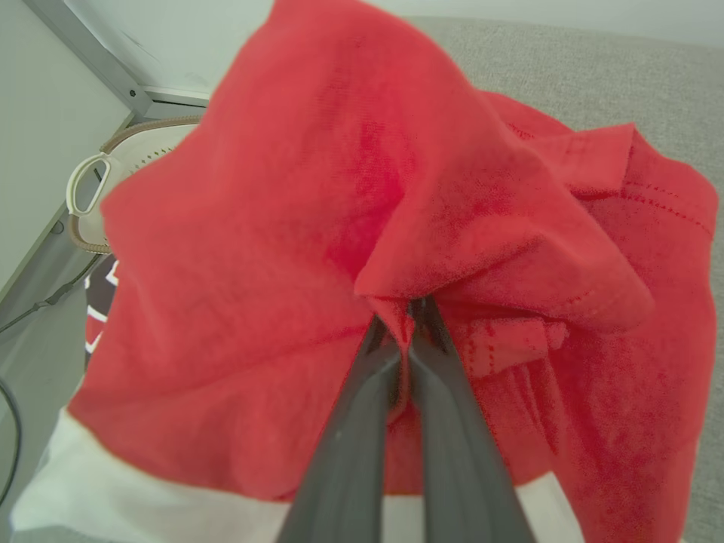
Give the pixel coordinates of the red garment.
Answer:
(387, 197)

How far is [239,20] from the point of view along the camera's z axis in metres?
0.516

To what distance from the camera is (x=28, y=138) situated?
2.028ft

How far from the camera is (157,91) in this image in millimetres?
743

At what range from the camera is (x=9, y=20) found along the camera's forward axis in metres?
0.544

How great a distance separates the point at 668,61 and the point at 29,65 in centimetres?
82.5

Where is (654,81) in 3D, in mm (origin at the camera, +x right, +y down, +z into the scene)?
(170, -111, 191)

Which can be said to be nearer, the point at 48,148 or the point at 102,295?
the point at 102,295

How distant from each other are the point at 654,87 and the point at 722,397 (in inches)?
6.79

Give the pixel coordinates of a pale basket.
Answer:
[99, 188]

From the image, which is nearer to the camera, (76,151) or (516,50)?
(516,50)

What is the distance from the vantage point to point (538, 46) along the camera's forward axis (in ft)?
0.760

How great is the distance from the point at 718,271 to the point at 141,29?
0.783m

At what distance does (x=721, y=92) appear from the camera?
6.92 inches

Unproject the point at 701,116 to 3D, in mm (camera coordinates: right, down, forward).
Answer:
(181, -83, 171)

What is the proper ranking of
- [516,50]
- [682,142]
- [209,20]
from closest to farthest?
1. [682,142]
2. [516,50]
3. [209,20]

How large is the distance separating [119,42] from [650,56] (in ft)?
2.583

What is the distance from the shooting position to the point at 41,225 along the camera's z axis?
0.668m

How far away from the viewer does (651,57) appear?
0.201 metres
